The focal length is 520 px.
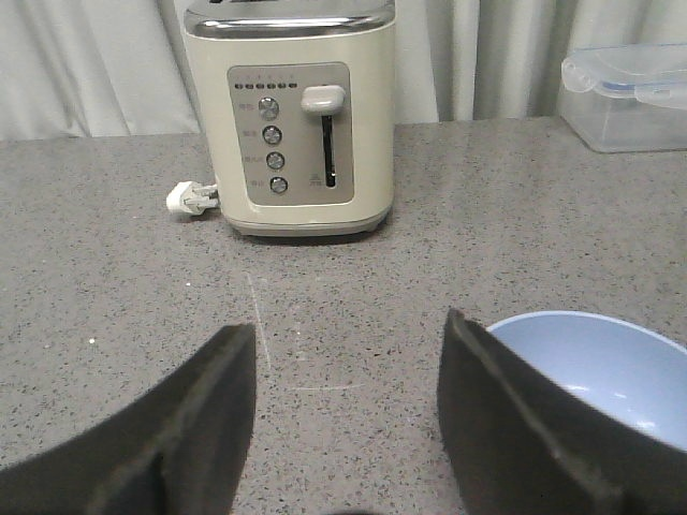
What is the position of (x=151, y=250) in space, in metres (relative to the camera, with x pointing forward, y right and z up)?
(0.449, -0.163, -0.014)

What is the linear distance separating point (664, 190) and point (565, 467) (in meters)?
0.504

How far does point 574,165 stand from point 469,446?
49.7cm

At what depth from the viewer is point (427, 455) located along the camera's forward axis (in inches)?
11.11

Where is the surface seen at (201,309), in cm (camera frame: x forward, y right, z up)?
(38.4, -10.4, -5.5)

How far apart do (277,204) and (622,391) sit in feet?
0.856

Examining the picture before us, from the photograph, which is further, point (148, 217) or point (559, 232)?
point (148, 217)

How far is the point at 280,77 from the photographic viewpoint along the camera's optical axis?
0.353 metres

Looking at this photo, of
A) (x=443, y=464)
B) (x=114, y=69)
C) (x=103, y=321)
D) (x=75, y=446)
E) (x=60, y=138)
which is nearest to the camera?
(x=75, y=446)

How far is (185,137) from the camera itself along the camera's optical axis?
0.638 m

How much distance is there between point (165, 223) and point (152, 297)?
104mm

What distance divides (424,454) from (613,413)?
4.08 inches

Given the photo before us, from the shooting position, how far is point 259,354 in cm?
34.6

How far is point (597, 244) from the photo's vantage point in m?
0.427

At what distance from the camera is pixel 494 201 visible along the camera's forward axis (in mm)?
488

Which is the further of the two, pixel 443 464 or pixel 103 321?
pixel 103 321

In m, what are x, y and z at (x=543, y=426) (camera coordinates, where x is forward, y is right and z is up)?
(0.075, 0.028, -0.027)

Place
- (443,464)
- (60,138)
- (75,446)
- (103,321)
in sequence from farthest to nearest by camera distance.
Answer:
(60,138) > (103,321) > (443,464) > (75,446)

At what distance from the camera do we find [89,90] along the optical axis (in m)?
0.624

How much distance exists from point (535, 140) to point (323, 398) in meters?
0.408

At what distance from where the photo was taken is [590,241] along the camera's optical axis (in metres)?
0.430

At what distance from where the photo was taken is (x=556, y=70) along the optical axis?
2.107 feet

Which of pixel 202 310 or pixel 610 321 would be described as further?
pixel 202 310
